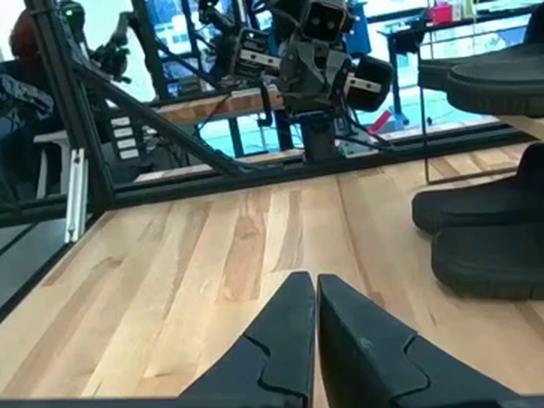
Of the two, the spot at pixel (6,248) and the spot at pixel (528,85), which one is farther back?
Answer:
the spot at pixel (6,248)
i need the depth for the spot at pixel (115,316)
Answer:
~0.480 meters
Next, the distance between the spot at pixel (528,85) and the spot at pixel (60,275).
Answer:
~0.534 meters
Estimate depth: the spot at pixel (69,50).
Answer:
~0.702 meters
